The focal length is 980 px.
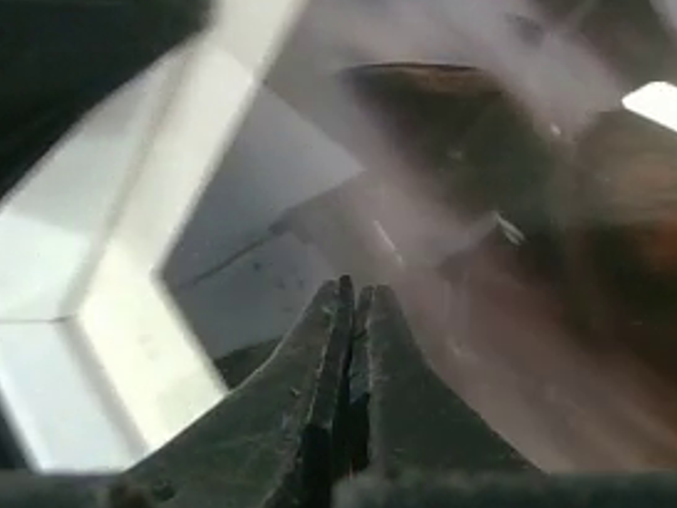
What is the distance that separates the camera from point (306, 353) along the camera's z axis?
4.46 inches

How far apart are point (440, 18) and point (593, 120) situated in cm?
4.2

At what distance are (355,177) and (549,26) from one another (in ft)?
0.20

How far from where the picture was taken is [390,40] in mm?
192

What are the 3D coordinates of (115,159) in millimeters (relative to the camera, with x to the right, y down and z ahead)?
(-54, -23, 241)

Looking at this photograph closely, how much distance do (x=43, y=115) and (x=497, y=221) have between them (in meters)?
0.09

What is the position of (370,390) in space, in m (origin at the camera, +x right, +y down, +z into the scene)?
(0.003, 0.014, 0.100)

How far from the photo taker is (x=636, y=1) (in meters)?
0.14

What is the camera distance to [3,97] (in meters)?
0.18

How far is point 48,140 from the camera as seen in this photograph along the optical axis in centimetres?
19.1

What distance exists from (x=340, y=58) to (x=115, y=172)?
0.239 feet

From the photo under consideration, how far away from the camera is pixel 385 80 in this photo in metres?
0.20

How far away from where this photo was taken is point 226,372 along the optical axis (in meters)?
0.25

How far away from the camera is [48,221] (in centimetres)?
26.4

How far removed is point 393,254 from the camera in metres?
0.20

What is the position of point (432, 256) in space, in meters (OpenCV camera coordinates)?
(0.018, 0.000, 0.189)

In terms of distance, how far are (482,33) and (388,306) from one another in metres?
0.06
